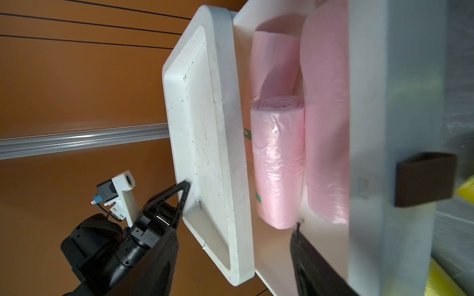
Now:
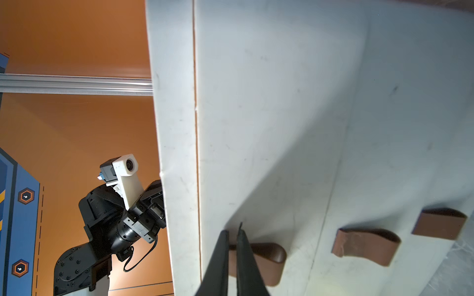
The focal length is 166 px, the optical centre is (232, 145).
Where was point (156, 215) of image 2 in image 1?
[163, 223]
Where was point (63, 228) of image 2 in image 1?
out of view
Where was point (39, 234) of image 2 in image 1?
out of view
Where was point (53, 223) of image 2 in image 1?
out of view
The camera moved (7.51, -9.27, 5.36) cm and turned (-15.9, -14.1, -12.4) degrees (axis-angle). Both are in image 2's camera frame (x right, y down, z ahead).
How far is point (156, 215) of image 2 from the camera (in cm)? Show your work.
Same point in image 1: (163, 223)
Lens distortion: small, but non-square pixels can throw off triangulation
Depth ~ 29.9 cm
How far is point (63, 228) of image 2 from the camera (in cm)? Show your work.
Same point in image 1: out of view, so can't triangulate
Depth ~ 53.6 cm
